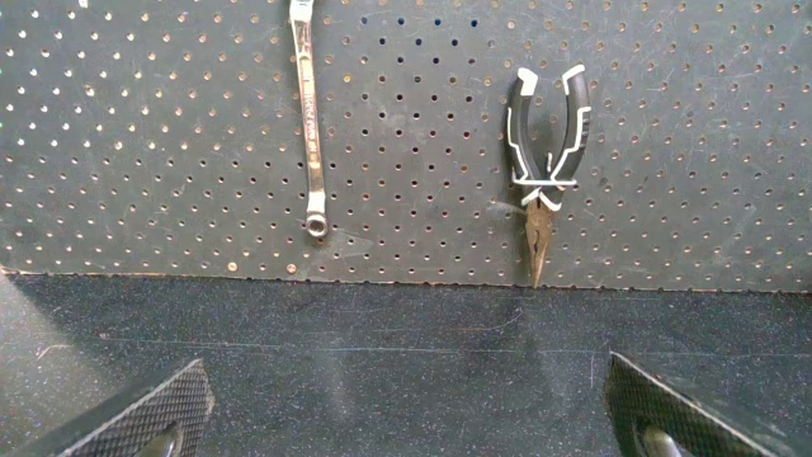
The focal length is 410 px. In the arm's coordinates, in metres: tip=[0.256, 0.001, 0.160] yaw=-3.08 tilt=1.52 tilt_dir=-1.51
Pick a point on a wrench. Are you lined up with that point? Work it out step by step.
Wrench: at (307, 121)
Going straight down, the gripper lands: below the picture
Error right in the picture ≈ -0.083 m
Error up in the picture ≈ 0.238 m
Picture right, in the arm's axes = (cos(yaw), sin(yaw)) = (cos(-3.08), sin(-3.08)) = (-0.998, -0.062)
Picture up, in the arm's axes = (-sin(yaw), cos(yaw)) = (0.062, -0.998)
Move = error right × picture right + error up × picture up = -0.083 × (-0.998, -0.062) + 0.238 × (0.062, -0.998) = (0.098, -0.232) m
Goal = tip + move = (0.256, 0.001) + (0.098, -0.232) = (0.354, -0.231) m
Distance to move = √(0.098² + (-0.232)²) = 0.252 m
Lined up (within 0.02 m)? 0.252 ≥ 0.02, so no
